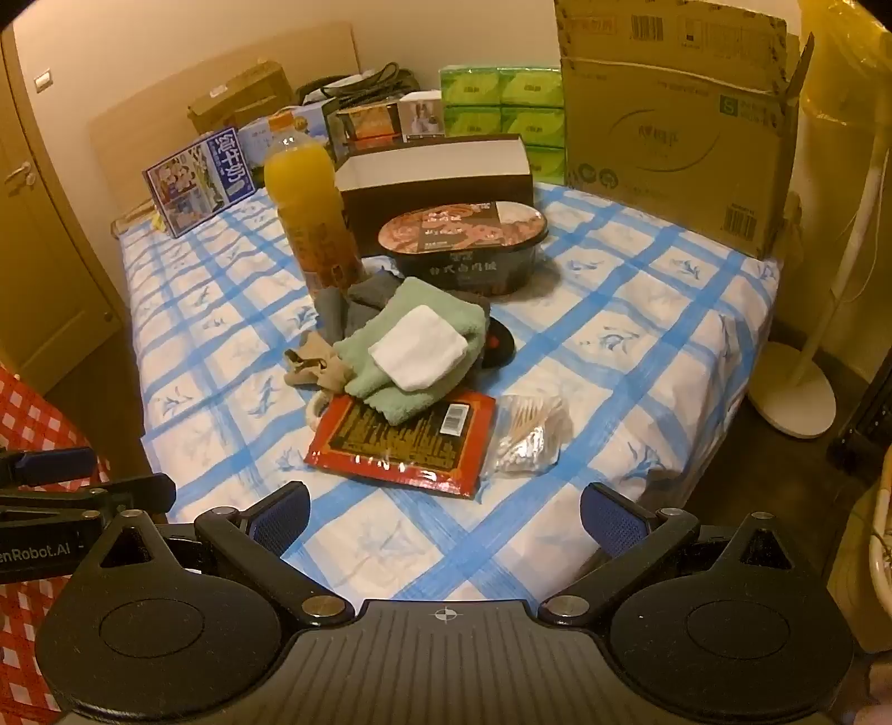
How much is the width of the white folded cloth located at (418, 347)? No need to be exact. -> 7 centimetres
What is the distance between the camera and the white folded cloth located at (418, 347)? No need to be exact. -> 38 centimetres
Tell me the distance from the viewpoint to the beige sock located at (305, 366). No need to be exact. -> 44 centimetres
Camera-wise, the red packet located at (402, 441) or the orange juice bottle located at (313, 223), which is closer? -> the red packet
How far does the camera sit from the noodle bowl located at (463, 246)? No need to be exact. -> 45 centimetres
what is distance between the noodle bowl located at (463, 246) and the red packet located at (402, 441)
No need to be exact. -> 23 centimetres
